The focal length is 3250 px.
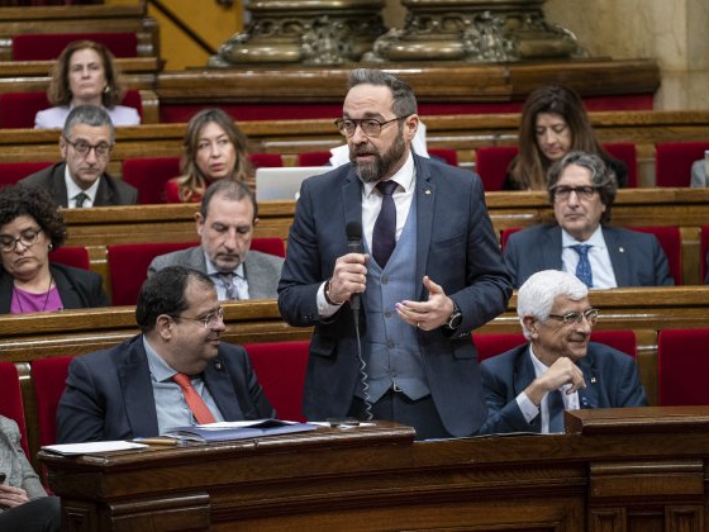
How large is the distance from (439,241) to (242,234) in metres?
2.18

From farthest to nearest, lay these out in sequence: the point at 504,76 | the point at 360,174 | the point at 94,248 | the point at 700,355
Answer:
the point at 504,76, the point at 94,248, the point at 700,355, the point at 360,174

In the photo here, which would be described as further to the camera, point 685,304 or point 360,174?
point 685,304

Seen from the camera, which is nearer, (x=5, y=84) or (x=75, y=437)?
(x=75, y=437)

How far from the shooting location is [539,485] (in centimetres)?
473

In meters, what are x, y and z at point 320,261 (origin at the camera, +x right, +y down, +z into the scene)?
(-0.06, -0.01, 5.82)

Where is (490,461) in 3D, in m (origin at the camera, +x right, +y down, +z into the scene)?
(0.20, 0.28, 4.70)

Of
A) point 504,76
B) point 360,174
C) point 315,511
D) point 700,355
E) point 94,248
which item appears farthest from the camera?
point 504,76

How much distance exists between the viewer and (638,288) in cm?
729

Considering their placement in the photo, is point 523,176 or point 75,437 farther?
point 523,176

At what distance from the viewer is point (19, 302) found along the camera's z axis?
7820 millimetres

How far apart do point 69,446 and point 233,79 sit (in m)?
8.27

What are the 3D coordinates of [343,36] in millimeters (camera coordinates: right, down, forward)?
(-44, -946, 13391)

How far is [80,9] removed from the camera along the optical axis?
48.2 feet

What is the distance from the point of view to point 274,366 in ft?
22.4

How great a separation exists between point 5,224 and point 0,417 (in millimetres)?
1785

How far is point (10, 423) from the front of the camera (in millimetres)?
6105

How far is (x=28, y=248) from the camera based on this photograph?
7.84 m

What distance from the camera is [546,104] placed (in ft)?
32.6

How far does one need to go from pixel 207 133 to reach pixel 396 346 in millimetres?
4075

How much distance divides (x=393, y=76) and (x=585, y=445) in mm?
1198

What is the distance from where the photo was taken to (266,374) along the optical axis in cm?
681

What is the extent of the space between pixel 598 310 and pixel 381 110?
166 centimetres
